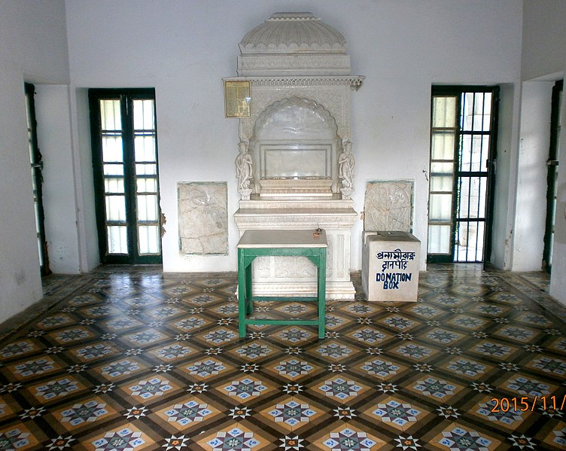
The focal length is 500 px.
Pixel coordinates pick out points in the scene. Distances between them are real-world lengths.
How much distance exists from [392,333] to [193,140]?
3859 mm

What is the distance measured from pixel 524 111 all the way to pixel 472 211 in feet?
5.22

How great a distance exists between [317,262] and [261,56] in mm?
3005

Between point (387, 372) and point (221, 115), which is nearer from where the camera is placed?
point (387, 372)

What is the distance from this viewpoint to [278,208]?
6.27 metres

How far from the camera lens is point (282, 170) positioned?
6.95 meters

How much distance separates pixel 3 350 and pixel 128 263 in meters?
3.17

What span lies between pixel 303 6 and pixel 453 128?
2.77 meters

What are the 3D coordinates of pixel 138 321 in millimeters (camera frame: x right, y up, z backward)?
(-1543, -1018, -5328)

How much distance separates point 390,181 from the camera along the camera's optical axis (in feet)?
23.1

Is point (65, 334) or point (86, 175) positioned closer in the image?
point (65, 334)

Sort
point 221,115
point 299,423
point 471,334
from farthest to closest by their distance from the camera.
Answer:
point 221,115 → point 471,334 → point 299,423

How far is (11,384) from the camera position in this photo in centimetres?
397

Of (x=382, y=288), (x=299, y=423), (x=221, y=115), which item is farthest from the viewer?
(x=221, y=115)

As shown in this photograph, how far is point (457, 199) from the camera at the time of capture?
7473mm

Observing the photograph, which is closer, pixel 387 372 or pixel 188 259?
pixel 387 372

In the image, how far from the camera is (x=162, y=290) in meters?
6.38

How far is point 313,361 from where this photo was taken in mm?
4336

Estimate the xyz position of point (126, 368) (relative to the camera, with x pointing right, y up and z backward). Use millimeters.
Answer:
(-1329, -1212, -4238)

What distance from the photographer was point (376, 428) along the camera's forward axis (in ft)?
11.0

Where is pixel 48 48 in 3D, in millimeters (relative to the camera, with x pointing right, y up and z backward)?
(-2958, 2232, -6312)

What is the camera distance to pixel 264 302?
5.87 metres

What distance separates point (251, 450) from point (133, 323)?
2567 millimetres
